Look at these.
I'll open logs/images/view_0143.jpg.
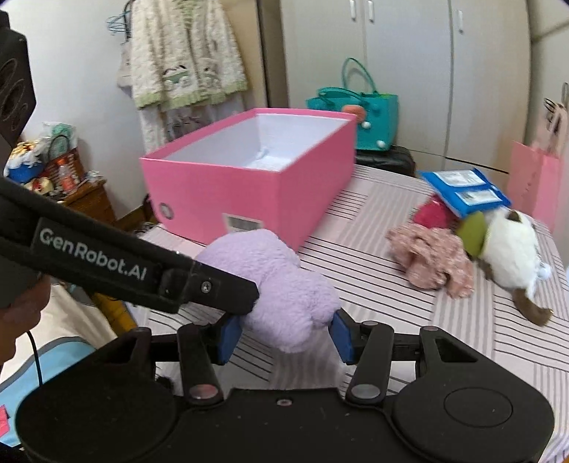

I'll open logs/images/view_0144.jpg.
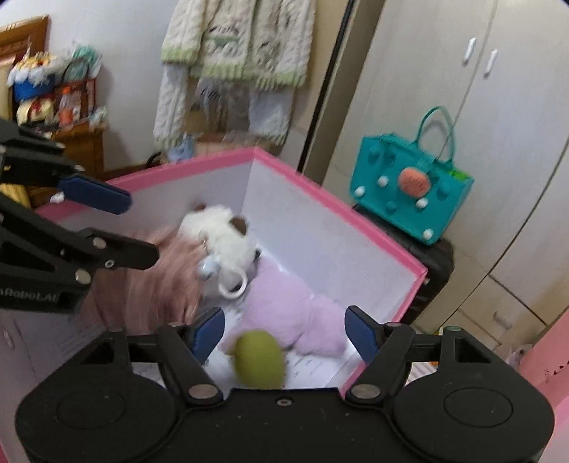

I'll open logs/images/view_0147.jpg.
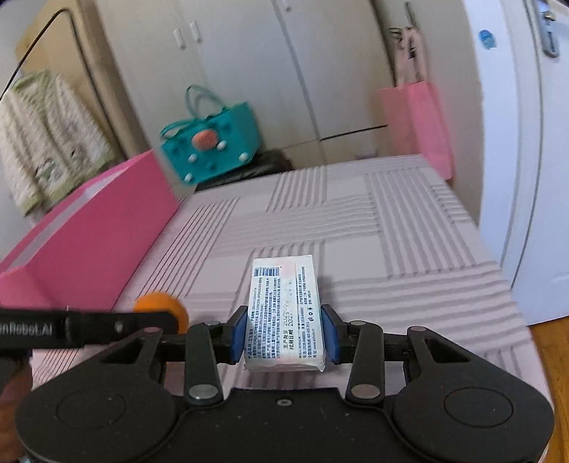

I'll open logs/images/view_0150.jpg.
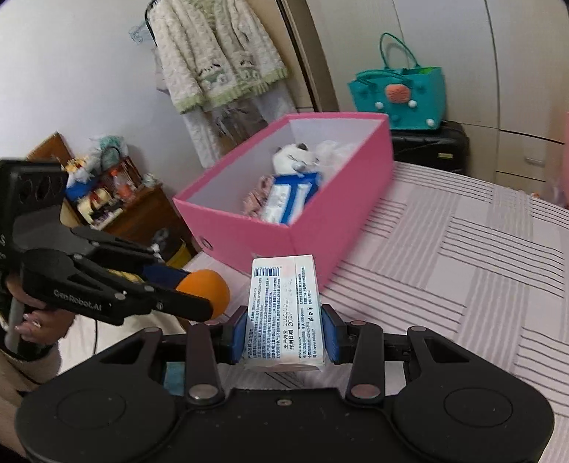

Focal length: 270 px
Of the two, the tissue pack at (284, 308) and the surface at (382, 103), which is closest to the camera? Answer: the tissue pack at (284, 308)
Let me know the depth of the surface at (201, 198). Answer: around 0.394 m
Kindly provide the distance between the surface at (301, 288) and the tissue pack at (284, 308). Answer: around 0.016 m
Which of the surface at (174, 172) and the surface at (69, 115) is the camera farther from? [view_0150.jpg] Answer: the surface at (174, 172)
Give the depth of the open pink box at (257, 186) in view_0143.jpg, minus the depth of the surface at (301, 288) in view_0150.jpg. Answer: 0.100 m
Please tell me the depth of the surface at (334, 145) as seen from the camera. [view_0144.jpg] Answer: around 1.062 m
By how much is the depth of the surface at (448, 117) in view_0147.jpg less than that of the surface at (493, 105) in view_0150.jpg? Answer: 0.187 m
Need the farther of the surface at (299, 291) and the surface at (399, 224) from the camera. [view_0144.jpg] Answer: the surface at (399, 224)
